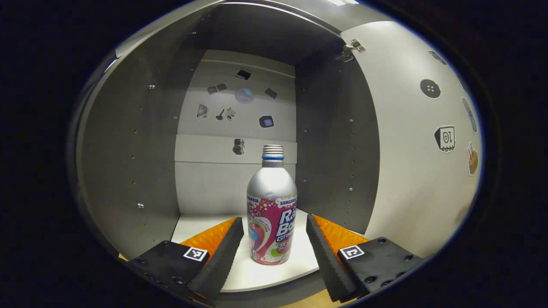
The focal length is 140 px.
* **foreground pick, the spot at (181, 124) vs the bottle near (271, 214):** the bottle near (271, 214)
* **the spot at (363, 87) distance from lens:** 0.208m
* **excess range of the spot at (184, 178) relative to the spot at (363, 190):** 0.064m
* **measured depth of the spot at (194, 190):** 0.283m
* **the spot at (297, 124) z distance from camera:** 0.418m
* **the spot at (290, 148) depth (from camera):** 0.404m
* **the bottle near (271, 214) / the spot at (297, 124) distance:** 0.339m
